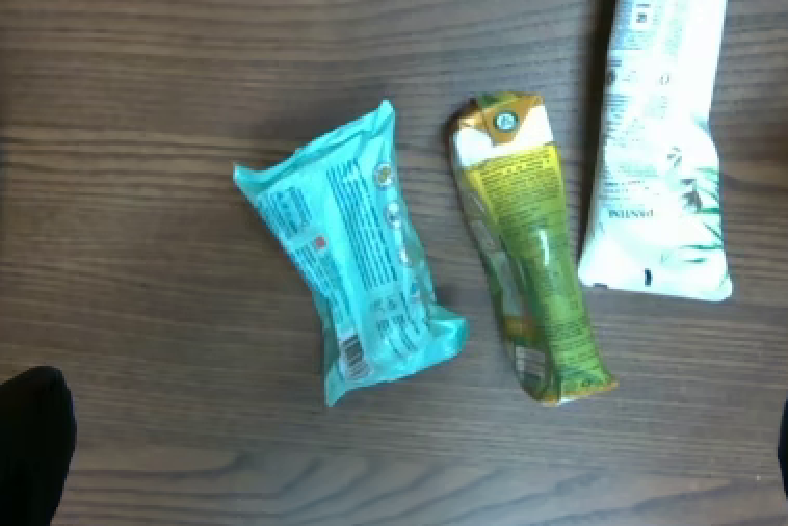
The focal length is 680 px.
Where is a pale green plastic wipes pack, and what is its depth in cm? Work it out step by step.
Location: (325, 198)
Endpoints: (313, 143), (409, 375)
Apparent size = sqrt((409 - 313)^2 + (375 - 143)^2) = 251 px
Real size: about 12.0 cm
Distance = focal length * real size / apparent size = 680 * 12.0 / 251 = 32.5 cm
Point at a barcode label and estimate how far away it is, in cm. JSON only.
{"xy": [354, 354], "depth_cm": 31.9}
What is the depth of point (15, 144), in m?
0.35
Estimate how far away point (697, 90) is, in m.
0.31
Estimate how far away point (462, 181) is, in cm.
30.9
